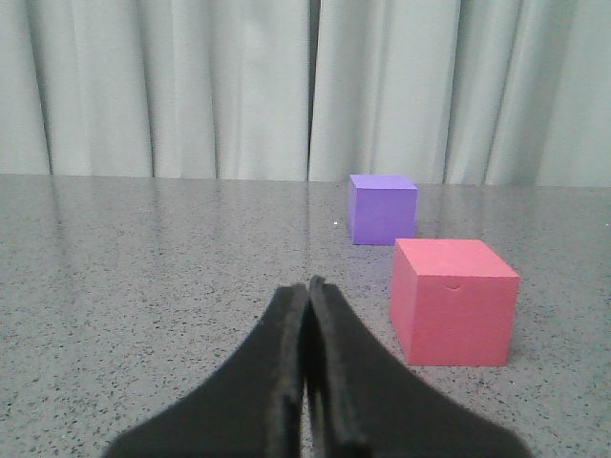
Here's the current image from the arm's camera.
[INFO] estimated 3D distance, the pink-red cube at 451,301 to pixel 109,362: 8.1 inches
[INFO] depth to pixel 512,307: 10.9 inches
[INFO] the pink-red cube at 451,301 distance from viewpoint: 10.9 inches
